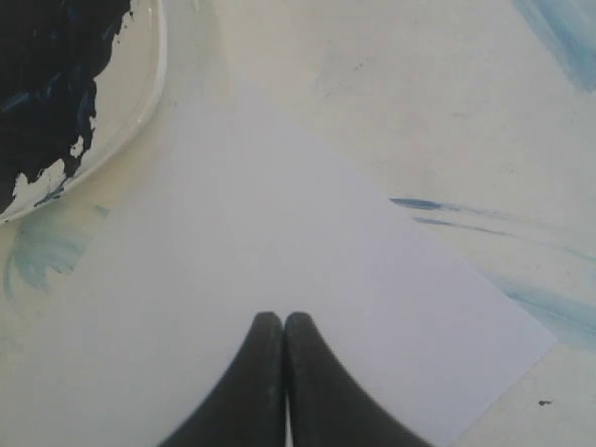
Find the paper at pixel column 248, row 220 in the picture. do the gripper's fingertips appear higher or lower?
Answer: lower
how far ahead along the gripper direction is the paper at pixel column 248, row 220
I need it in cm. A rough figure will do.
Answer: 12
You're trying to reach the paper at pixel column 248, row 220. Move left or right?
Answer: left
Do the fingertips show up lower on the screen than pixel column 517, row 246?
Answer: yes
